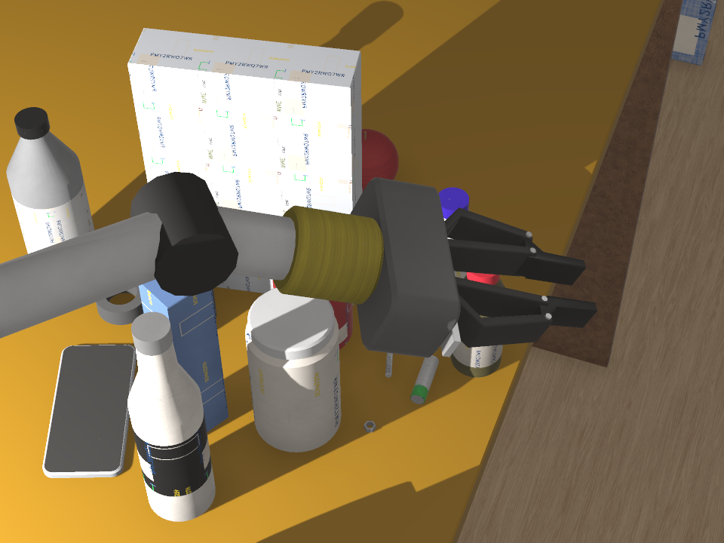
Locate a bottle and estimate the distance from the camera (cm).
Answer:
[169,425], 110.8 cm

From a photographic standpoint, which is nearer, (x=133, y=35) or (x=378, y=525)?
(x=378, y=525)

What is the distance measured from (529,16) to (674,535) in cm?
98.8

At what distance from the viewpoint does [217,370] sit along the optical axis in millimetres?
1228

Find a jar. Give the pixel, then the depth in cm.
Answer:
(294, 370), 116.3 cm

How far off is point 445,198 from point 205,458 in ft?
1.070

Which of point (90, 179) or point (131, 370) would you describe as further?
point (90, 179)

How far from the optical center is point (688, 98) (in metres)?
2.987

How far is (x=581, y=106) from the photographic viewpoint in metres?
1.575

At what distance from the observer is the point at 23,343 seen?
4.420 feet

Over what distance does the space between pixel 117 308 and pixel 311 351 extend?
279 mm

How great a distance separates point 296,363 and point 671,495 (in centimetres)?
132.1

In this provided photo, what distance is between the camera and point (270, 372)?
117.1 centimetres

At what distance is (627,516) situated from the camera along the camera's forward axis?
2.285m

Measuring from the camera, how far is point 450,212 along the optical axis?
1.271 metres

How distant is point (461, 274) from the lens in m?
1.314

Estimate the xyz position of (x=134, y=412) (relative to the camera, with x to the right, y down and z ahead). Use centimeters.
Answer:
(-18.3, 11.4, 111.3)

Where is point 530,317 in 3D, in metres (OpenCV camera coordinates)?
(0.117, 0.032, 0.957)

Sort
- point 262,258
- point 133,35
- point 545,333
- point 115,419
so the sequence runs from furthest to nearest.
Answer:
point 545,333
point 133,35
point 115,419
point 262,258
